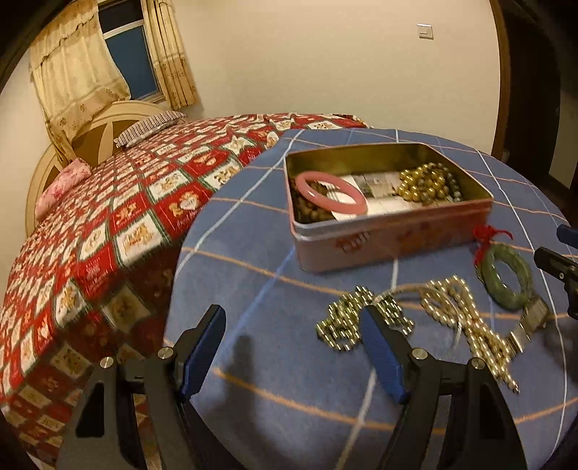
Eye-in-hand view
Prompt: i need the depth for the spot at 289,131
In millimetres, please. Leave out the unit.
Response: 389

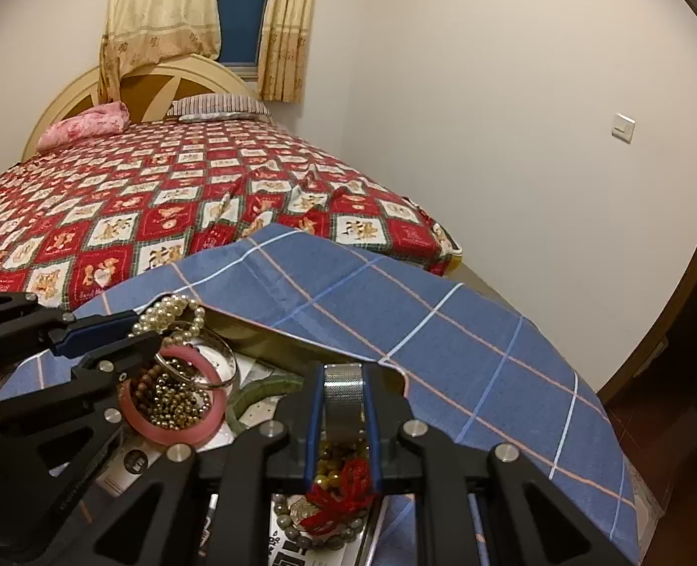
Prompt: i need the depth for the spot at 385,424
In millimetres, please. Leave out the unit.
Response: 78

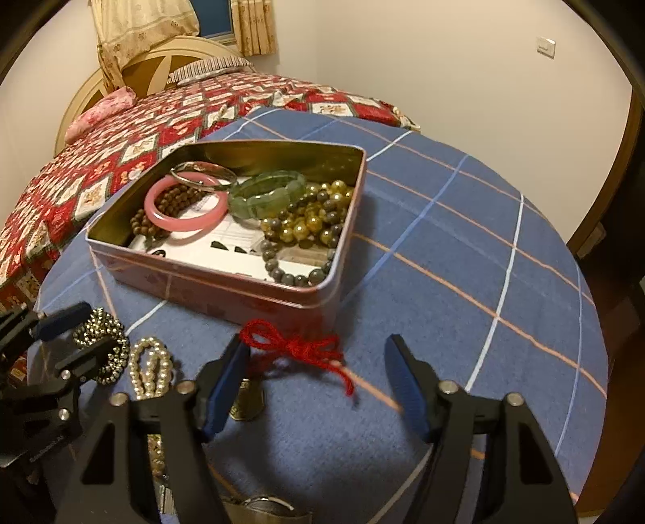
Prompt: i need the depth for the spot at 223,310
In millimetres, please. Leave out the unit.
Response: 131

